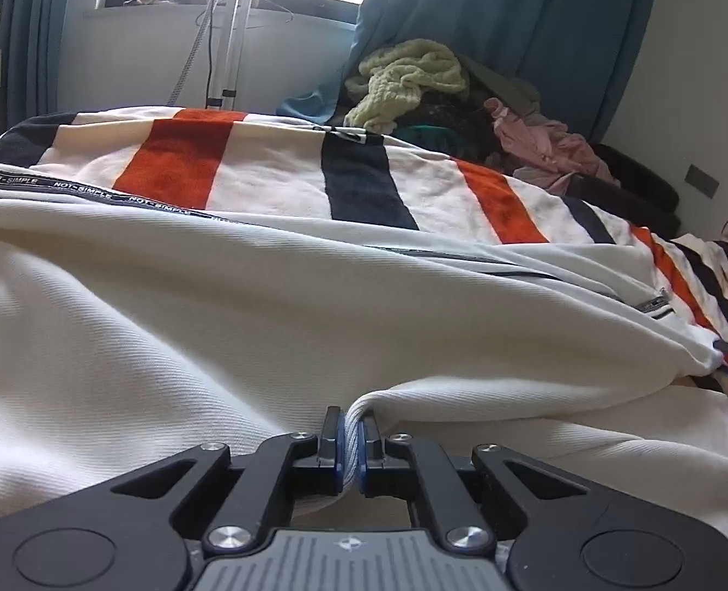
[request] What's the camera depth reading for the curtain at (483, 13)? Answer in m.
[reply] It's roughly 1.34 m from the lens.
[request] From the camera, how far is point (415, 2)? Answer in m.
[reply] It's roughly 1.26 m from the lens.
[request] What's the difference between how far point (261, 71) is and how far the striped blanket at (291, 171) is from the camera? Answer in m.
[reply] Estimated 0.90 m.
